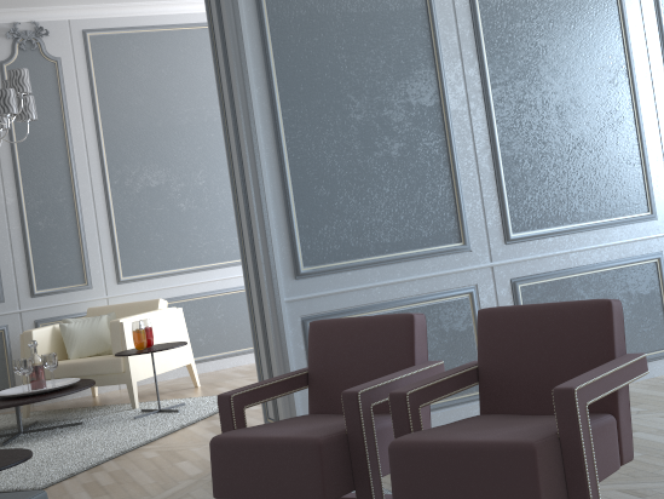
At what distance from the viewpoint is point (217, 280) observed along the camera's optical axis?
26.5ft

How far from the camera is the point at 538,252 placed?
4858 millimetres

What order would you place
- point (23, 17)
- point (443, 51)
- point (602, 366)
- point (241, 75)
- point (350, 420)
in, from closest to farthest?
1. point (602, 366)
2. point (350, 420)
3. point (241, 75)
4. point (443, 51)
5. point (23, 17)

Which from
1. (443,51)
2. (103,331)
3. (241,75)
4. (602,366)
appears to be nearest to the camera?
(602,366)

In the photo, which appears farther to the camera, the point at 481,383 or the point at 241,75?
the point at 241,75

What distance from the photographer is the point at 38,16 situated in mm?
7673

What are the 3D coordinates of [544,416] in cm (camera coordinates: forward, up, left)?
(299, -46, -59)

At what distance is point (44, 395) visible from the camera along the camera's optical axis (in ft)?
20.0

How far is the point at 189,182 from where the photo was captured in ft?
26.3

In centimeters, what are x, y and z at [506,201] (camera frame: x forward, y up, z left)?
(479, 22, -79)

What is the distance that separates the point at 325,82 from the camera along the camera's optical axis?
14.9ft

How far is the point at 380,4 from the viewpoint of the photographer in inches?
182

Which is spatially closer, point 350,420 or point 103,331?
point 350,420

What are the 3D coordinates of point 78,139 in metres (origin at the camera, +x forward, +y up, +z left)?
(7.76, 0.78, 1.80)

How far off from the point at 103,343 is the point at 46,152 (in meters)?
1.49

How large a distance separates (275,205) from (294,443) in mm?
1546

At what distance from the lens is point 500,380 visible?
10.3ft

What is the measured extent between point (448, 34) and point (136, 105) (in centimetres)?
372

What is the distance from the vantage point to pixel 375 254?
15.0ft

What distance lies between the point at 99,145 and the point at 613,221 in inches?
164

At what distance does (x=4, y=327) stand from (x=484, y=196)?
4.10 m

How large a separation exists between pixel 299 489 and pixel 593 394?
90 cm
